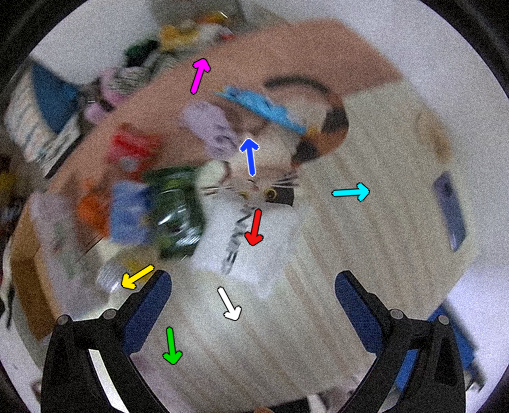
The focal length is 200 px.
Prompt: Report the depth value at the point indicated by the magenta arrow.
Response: 10.3 inches.

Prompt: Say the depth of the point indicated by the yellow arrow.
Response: 8.8 inches.

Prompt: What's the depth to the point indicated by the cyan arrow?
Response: 8.7 inches.

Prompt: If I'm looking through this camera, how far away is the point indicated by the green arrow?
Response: 8.1 inches.

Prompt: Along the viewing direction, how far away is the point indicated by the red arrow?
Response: 8.3 inches.

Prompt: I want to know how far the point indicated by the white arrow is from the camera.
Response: 8.4 inches.

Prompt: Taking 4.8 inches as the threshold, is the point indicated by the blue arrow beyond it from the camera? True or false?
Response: True.

